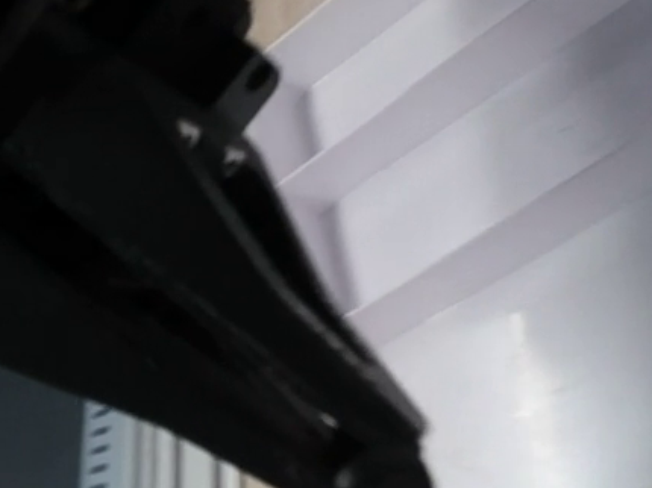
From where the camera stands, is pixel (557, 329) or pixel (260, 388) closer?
pixel (260, 388)

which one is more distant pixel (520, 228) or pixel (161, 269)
pixel (520, 228)

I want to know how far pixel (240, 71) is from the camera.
about 0.158 meters

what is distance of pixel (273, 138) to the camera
about 0.377 meters

